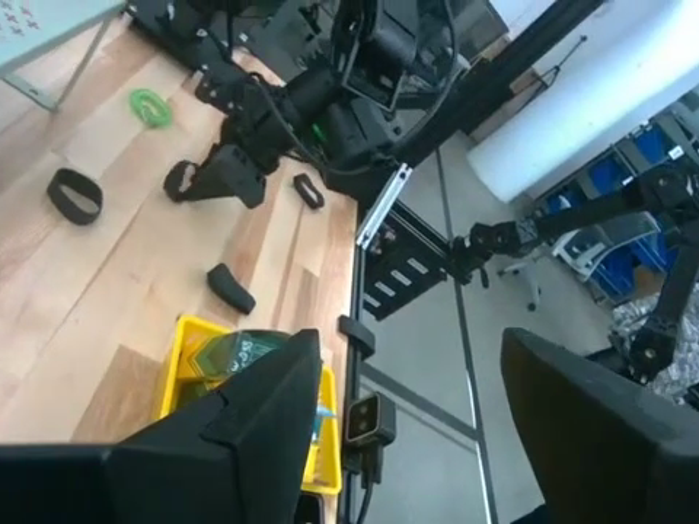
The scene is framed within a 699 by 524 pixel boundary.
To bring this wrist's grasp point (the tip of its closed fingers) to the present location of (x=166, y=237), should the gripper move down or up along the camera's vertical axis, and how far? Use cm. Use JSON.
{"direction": "up", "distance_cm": 4.4}

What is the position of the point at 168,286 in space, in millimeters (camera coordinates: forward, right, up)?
(443, -167, -22)

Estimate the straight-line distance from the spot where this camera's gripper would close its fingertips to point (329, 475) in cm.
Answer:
30.8

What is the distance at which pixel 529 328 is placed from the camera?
337.3 centimetres

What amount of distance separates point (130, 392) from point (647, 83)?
4762mm

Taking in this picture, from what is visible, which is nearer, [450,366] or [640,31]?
[450,366]

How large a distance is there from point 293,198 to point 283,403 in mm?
613

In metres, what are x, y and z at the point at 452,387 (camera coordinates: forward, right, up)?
(2.245, 0.497, -0.607)

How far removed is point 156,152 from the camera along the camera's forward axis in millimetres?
534

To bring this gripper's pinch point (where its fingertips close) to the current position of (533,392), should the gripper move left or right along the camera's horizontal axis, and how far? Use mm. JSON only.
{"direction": "right", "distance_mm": 19}

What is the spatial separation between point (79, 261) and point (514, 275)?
12.253 feet

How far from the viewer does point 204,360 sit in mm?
337

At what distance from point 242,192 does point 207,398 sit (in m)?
0.388

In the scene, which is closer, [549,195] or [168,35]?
[168,35]

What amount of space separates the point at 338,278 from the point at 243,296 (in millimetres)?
180

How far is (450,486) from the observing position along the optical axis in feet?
5.963

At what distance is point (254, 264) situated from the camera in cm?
54.0

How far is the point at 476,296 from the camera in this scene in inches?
121.51

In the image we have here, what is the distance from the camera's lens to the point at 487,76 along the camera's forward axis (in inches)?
26.13

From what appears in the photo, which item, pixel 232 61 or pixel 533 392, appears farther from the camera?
pixel 232 61

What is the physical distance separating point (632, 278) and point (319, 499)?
189.44 inches

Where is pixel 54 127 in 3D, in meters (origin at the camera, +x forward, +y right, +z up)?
(0.457, -0.278, 0.127)

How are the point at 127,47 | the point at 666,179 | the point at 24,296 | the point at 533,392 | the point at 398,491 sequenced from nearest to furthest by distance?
the point at 533,392
the point at 24,296
the point at 127,47
the point at 666,179
the point at 398,491

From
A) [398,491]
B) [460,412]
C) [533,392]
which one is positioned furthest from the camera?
[460,412]

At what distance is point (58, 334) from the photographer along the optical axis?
352 millimetres

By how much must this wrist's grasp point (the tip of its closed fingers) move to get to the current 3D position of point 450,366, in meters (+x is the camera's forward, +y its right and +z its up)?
(2.243, 0.497, -0.505)

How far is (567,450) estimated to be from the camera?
76 millimetres
